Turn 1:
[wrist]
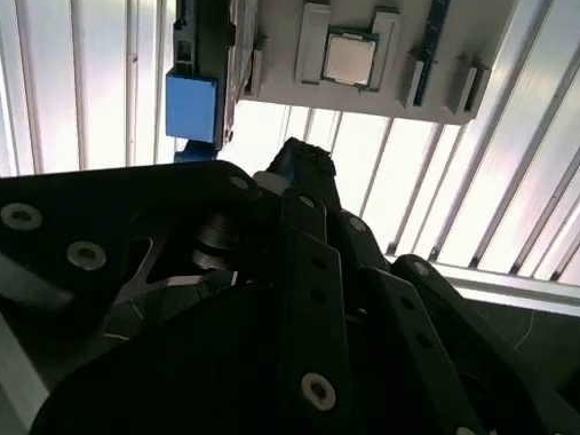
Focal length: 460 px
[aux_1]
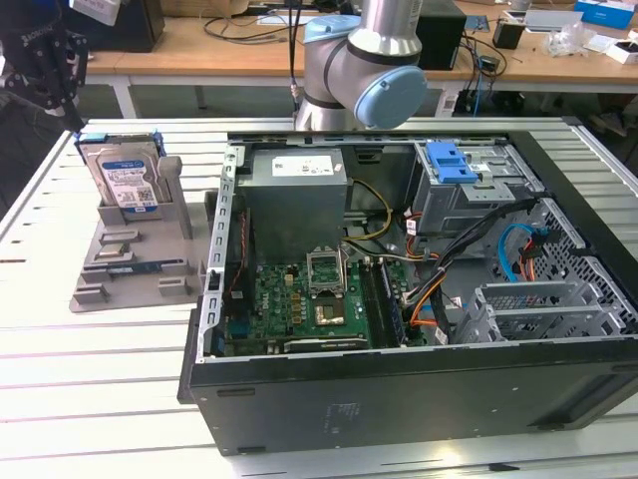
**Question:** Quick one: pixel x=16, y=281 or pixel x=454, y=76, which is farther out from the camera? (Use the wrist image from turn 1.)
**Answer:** pixel x=454, y=76

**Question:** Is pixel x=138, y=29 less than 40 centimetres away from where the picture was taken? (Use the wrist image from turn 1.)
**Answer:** yes

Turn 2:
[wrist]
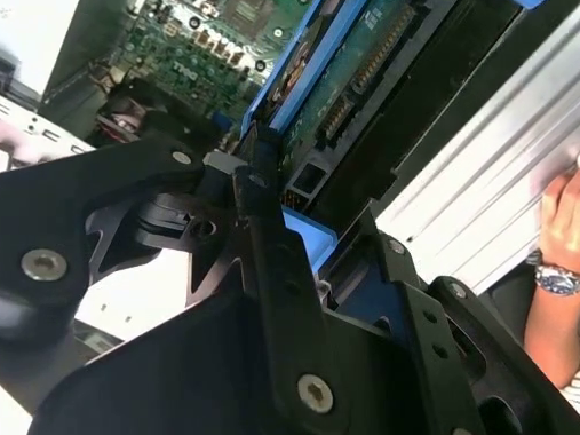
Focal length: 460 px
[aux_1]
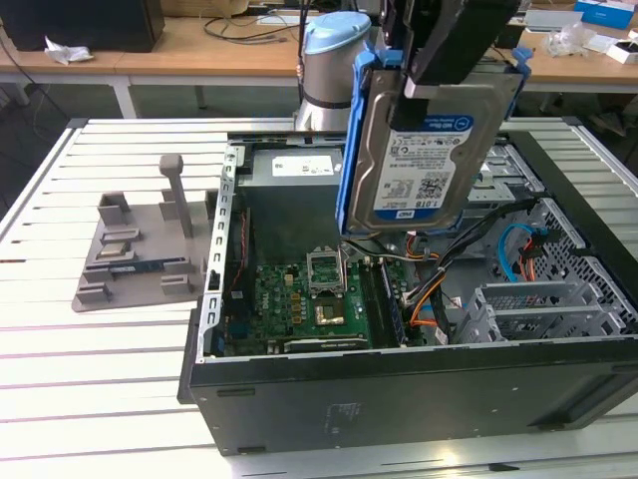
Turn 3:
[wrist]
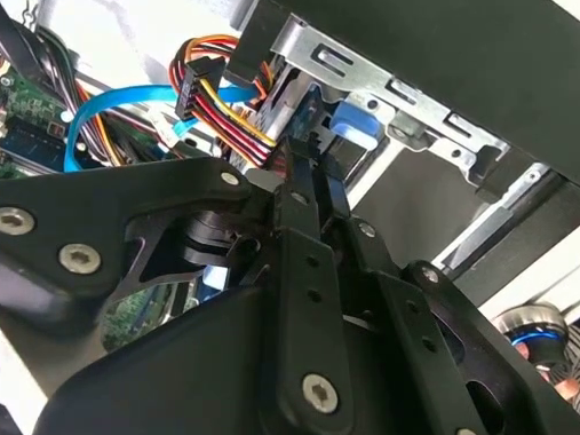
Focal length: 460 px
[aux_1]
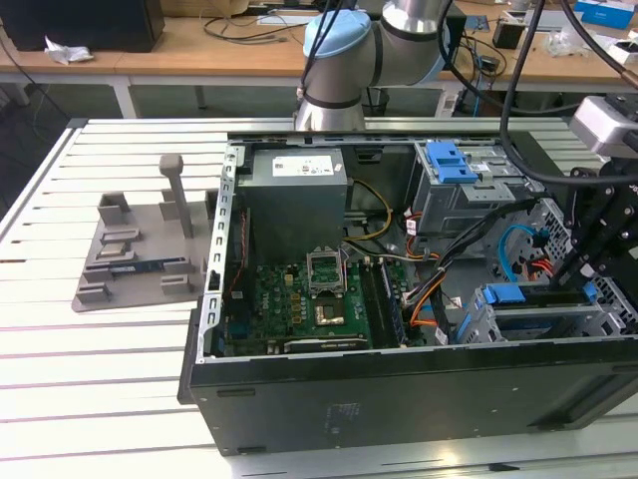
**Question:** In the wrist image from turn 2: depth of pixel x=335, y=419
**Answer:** around 6.5 centimetres

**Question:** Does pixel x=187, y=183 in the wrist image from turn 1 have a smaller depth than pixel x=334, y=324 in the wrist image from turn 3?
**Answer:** no

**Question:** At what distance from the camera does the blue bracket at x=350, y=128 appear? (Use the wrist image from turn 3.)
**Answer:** around 14.7 centimetres

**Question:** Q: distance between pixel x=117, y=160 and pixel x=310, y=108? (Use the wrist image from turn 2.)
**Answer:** around 6.9 centimetres

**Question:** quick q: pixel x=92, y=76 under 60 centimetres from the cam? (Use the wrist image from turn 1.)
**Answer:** yes

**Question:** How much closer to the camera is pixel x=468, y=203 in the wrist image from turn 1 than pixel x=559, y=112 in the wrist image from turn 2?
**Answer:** 8.5 centimetres

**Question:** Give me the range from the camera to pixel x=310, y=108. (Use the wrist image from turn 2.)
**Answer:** around 14.6 centimetres

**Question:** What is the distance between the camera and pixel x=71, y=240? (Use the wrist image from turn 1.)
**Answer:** around 7.5 centimetres

